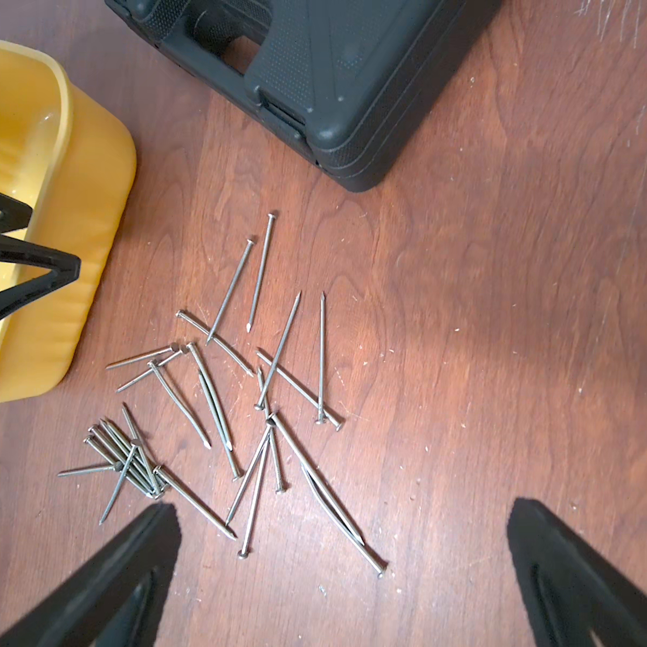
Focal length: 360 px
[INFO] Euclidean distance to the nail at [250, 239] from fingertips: 0.191 m
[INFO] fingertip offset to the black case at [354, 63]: Right 0.002 m, up 0.110 m, forward 0.128 m
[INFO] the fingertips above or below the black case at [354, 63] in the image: Below
